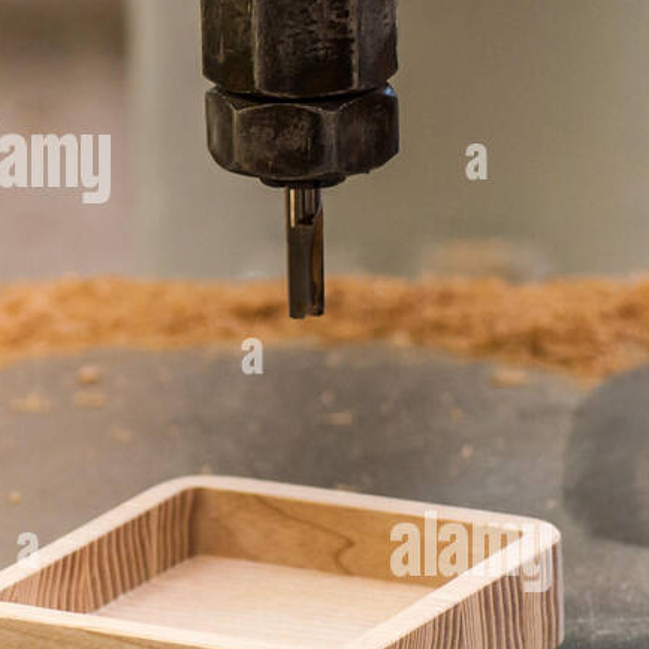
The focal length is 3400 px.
viewer distance to the bolt nut @ (302,136) (feet) = 4.0
depth reading for the hexagonal collet nut @ (299,26) (feet) = 4.0
point-to-point distance the bolt nut @ (302,136)–the surface at (358,585) (feet) = 0.8
greater camera distance (the surface at (278,24), the surface at (515,447)) = surface at (515,447)
distance the surface at (515,447) to the hexagonal collet nut @ (299,26) (feet) = 1.3
the surface at (358,585) observed depth (feet) = 4.5
the surface at (422,537) distance from lens (feet) = 4.5
